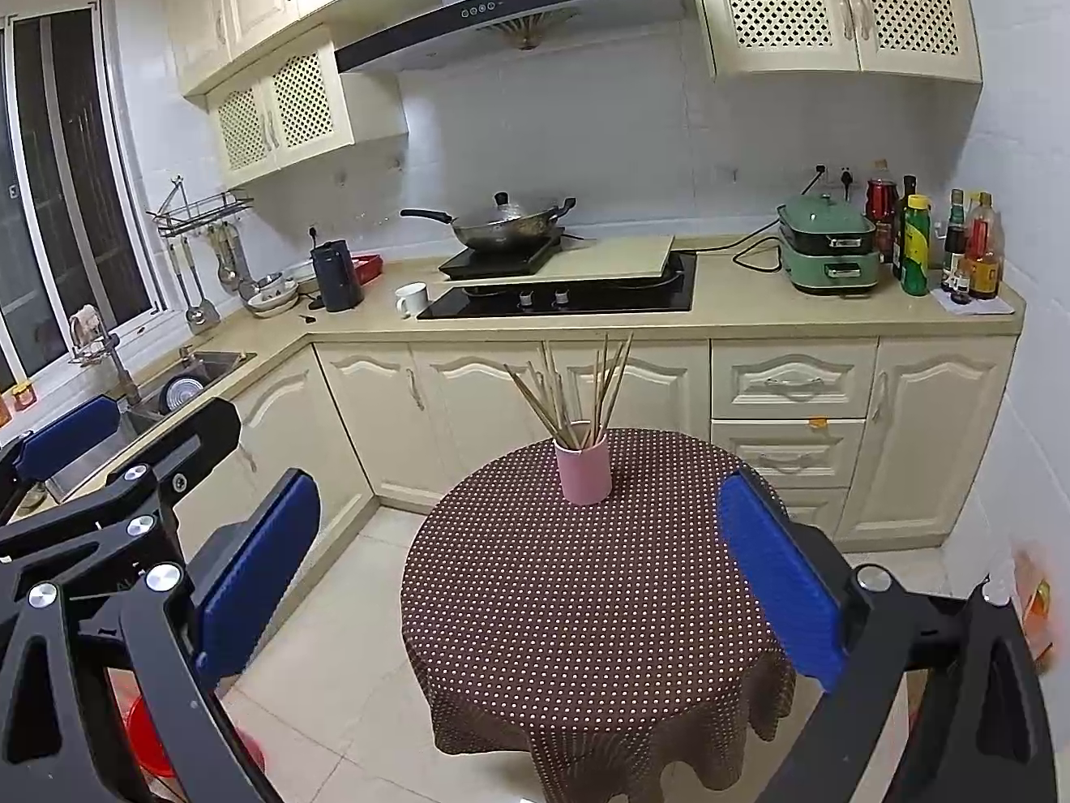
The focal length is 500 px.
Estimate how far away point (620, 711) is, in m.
0.411
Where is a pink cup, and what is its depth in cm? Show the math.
Location: (584, 470)
Opposite edges: (559, 476), (609, 467)
Size in pixels = √((609 - 559)² + (476 - 467)²) = 51 px
Actual size ≈ 7.6 cm
Depth = focal length × actual size / size in pixels = 500 × 7.6 / 51 = 74.5 cm
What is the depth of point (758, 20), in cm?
89.3
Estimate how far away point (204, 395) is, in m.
1.189
